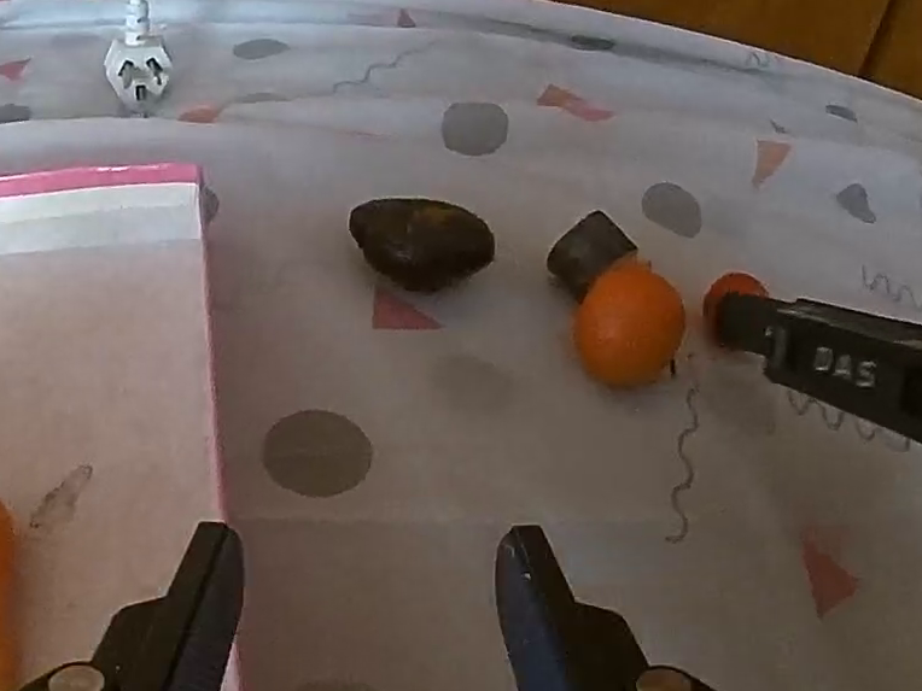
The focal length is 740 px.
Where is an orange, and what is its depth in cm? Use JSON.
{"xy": [629, 324], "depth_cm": 22.2}
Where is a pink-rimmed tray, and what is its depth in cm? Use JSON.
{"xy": [12, 335], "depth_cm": 21.9}
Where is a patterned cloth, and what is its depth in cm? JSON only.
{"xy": [770, 542], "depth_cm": 20.1}
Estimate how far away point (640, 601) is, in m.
0.18
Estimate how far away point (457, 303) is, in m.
0.26
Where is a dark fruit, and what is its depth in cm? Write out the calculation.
Location: (421, 242)
Endpoints: (359, 245), (494, 245)
Size in pixels = 494 − 359 = 135 px
True size ≈ 4.6 cm
Distance from the camera = focal length × true size ÷ size in pixels = 740 × 4.6 ÷ 135 = 25.2 cm
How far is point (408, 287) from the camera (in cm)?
25.6
